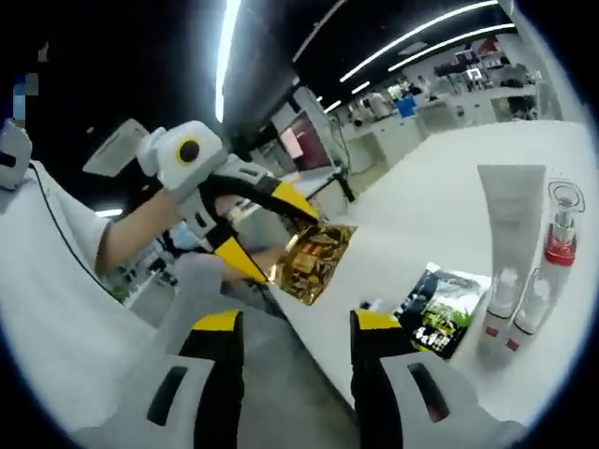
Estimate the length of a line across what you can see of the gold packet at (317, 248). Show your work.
Real size: about 6.0 cm
Endpoints: (289, 293), (333, 224)
Size in pixels = sqrt((333 - 289)^2 + (293 - 224)^2) = 82 px
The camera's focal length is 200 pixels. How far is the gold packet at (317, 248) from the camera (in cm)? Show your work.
Distance = focal length * real size / size in pixels = 200 * 6.0 / 82 = 14.6 cm
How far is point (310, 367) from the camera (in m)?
0.25
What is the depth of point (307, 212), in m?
0.17
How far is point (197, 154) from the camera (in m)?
0.17
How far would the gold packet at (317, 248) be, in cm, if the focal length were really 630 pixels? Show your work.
Distance = focal length * real size / size in pixels = 630 * 6.0 / 82 = 46.1 cm
